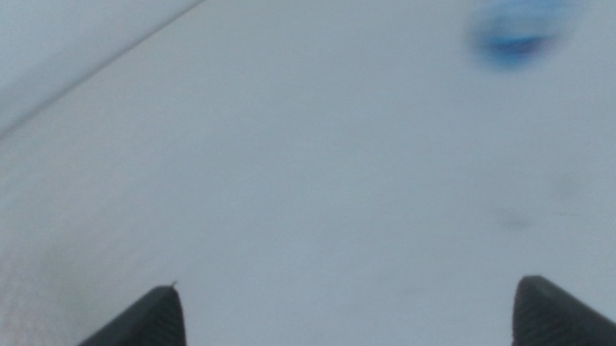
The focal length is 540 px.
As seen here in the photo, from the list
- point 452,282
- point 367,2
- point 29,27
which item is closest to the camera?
point 452,282

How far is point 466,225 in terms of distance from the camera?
0.442m

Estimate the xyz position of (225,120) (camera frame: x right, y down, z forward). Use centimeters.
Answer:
(-7.8, -5.0, 52.3)

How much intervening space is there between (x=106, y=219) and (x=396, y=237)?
10.54 inches

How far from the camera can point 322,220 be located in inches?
18.48

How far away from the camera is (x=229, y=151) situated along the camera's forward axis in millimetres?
511

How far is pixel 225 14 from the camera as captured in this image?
0.564m

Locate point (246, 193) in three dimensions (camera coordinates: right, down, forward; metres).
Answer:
(-0.056, 0.019, 0.493)

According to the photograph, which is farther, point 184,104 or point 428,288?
point 184,104

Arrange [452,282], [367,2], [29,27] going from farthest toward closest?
[367,2]
[29,27]
[452,282]

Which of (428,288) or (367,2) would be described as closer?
(428,288)

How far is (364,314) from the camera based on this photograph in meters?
0.435

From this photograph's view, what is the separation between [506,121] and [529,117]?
1.9 centimetres

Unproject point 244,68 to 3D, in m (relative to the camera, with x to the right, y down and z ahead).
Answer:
(-0.062, -0.103, 0.539)

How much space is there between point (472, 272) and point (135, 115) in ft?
1.156

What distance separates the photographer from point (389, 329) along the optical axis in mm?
427

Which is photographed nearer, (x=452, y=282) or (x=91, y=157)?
(x=452, y=282)

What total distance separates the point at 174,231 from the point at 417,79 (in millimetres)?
262

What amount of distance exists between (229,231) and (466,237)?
206mm

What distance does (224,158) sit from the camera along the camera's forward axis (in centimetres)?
50.9

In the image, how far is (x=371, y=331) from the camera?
0.430m

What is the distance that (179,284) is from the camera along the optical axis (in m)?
0.476

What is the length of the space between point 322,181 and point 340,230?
48mm
